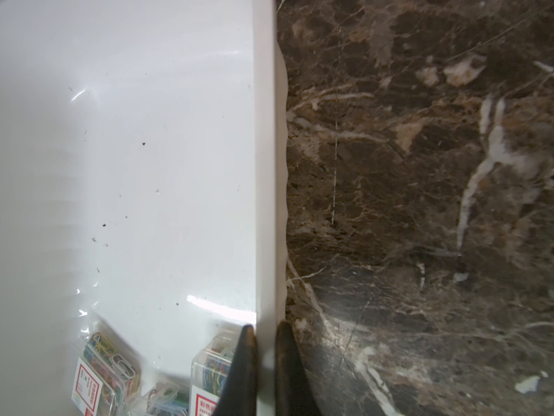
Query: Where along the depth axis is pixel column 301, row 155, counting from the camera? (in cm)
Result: Approx. 15.0 cm
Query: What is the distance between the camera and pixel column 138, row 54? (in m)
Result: Approx. 0.153 m
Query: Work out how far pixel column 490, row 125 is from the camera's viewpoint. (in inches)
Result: Approx. 4.7 in
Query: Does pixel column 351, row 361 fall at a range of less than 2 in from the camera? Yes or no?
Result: No
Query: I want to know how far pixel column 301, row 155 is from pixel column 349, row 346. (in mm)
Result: Approx. 116 mm
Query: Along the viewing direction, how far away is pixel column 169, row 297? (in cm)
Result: Approx. 17.0 cm
